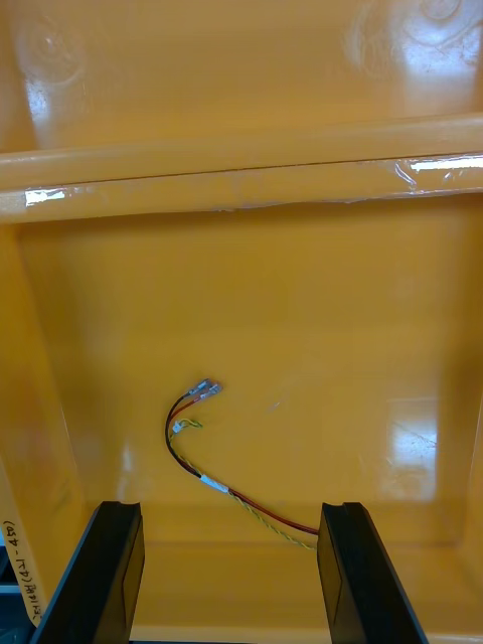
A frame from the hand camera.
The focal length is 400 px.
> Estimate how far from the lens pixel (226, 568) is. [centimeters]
31.2 centimeters
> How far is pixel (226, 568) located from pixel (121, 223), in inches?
10.7 inches
